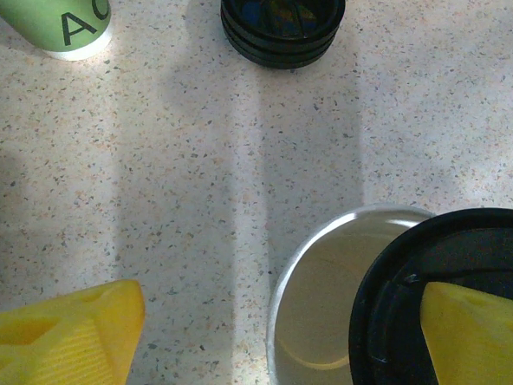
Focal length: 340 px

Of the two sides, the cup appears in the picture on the left.
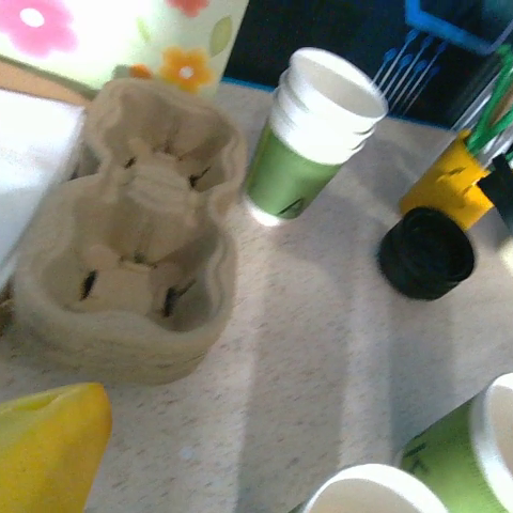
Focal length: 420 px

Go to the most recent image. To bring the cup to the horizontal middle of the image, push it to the left.
